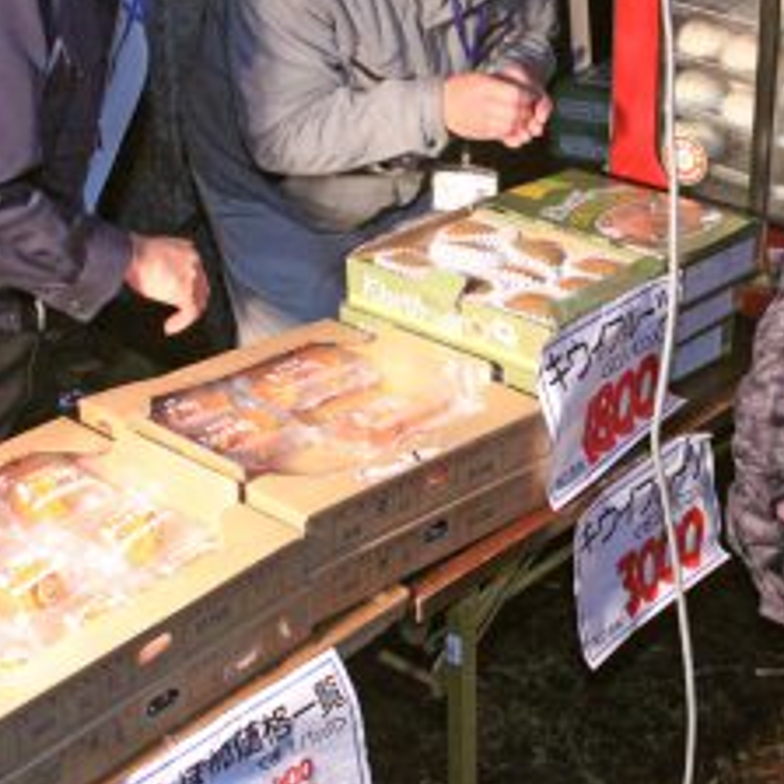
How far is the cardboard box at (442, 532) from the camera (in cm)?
232.2
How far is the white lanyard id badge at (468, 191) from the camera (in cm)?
307.4
